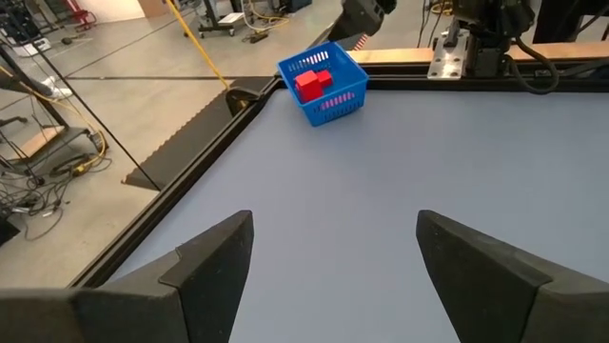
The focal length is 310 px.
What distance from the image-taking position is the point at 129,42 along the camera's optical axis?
4789 millimetres

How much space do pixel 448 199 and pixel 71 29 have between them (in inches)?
269.44

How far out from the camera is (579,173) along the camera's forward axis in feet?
1.054

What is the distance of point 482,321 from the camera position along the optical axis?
7.3cm

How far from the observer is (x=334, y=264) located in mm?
302

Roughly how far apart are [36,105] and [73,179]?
0.963 meters

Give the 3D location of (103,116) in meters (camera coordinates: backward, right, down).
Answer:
(-2.903, -1.938, -0.548)

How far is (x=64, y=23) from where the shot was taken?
5.071 meters

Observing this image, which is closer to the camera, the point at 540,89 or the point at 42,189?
the point at 540,89

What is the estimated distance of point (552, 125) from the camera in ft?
1.258

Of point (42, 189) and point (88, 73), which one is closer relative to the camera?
point (42, 189)

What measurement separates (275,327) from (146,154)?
2269 millimetres

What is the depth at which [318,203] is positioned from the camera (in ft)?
1.202

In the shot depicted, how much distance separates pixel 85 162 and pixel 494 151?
104.57 inches

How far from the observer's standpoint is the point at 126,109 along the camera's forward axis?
9.601ft

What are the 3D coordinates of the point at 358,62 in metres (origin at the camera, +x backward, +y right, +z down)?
(-0.604, 0.101, -0.220)

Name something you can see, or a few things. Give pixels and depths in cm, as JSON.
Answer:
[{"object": "basket", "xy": [324, 81], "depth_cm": 53.4}]

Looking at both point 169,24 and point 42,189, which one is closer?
point 42,189
